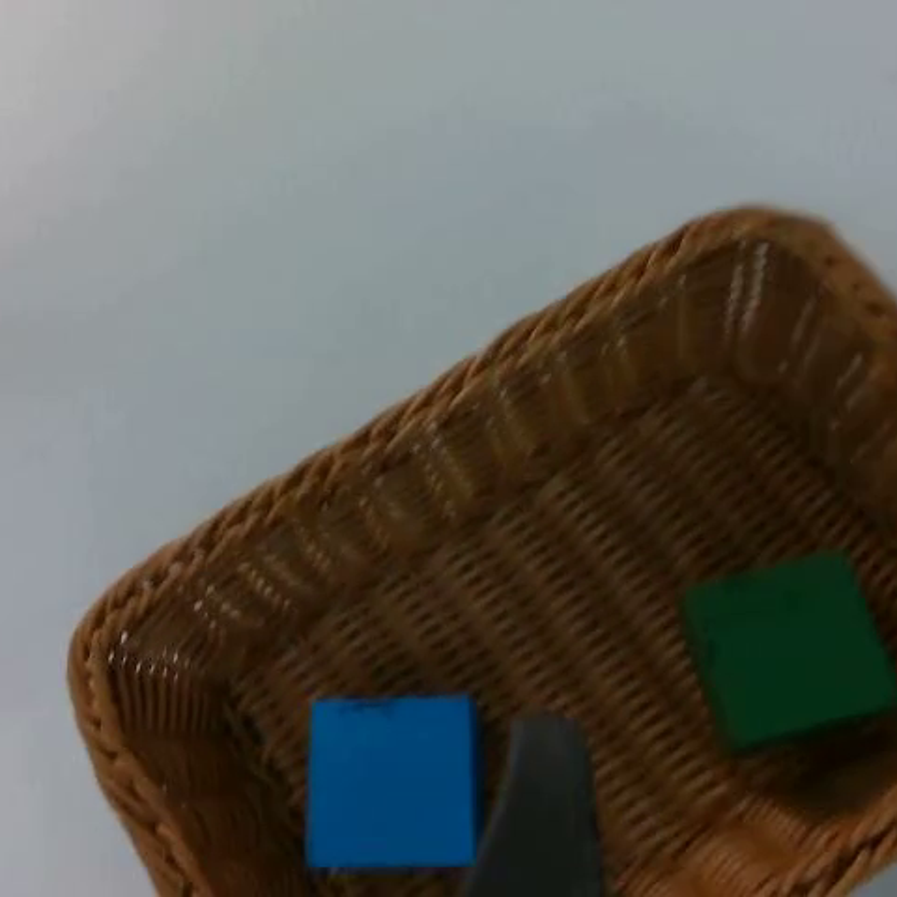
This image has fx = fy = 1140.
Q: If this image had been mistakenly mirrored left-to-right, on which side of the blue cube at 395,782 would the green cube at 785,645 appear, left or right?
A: left
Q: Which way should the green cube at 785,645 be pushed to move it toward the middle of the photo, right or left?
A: left
